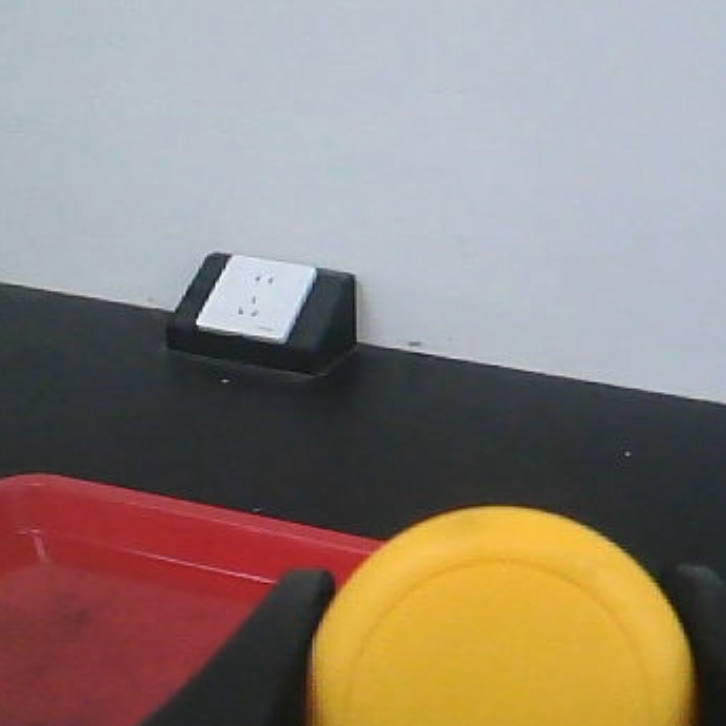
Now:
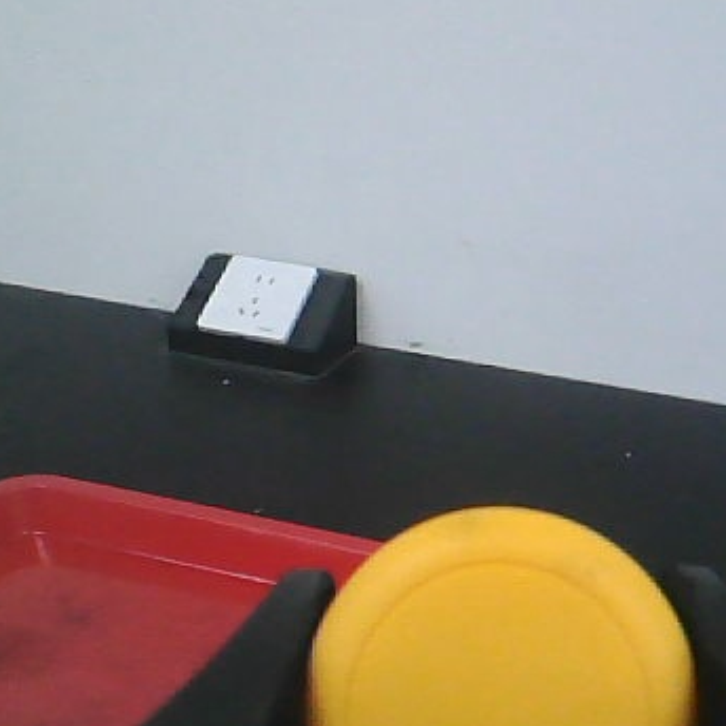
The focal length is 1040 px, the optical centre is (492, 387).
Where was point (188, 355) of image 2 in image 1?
[187, 354]
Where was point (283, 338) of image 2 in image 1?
[282, 337]
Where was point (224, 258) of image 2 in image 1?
[224, 257]
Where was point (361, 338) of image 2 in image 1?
[361, 337]
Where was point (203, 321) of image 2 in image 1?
[202, 321]
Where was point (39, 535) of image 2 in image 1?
[37, 534]
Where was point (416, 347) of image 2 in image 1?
[416, 346]
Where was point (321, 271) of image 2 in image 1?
[321, 270]
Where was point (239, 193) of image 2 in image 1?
[238, 192]
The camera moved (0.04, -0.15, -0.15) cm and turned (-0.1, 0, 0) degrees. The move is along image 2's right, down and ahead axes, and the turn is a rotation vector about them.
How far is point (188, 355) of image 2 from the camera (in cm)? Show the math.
In image 1: (187, 354)
Lens distortion: small
Corrected for the turn = (187, 354) rotated by (0.1, 0, 0) degrees = (187, 352)
Disparity in y = 352 - 355 = -3 px, too small to triangulate
Depth ≈ 93.8 cm
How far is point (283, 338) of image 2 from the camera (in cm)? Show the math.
In image 1: (282, 337)
Lens distortion: small
Corrected for the turn = (282, 337) rotated by (0.1, 0, 0) degrees = (282, 335)
Disparity in y = 335 - 338 = -3 px, too small to triangulate
Depth ≈ 91.2 cm
